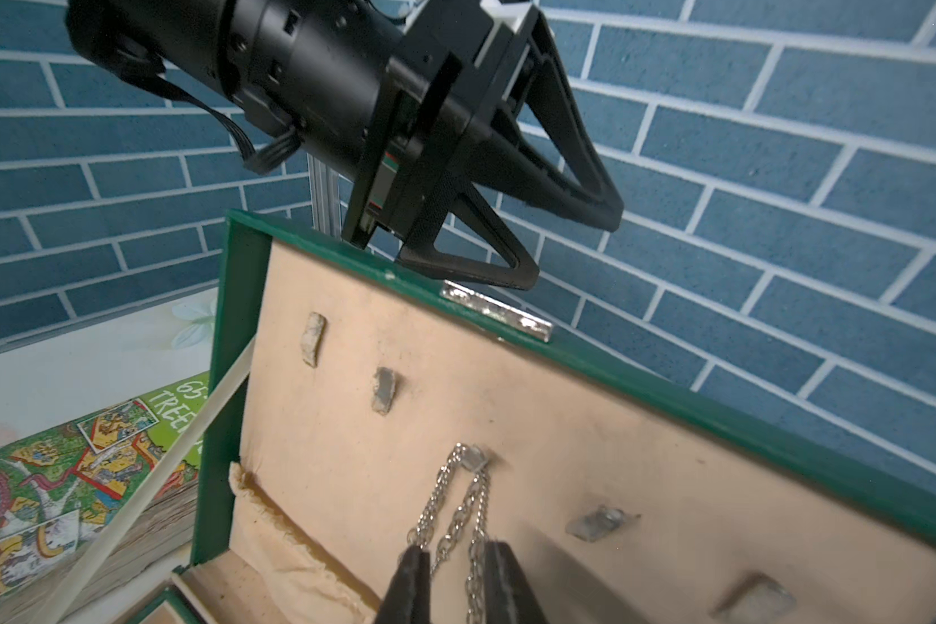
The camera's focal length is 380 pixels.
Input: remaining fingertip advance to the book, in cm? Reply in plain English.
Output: It's 8.9 cm.
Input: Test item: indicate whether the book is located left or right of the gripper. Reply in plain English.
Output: Left, as far as I can tell.
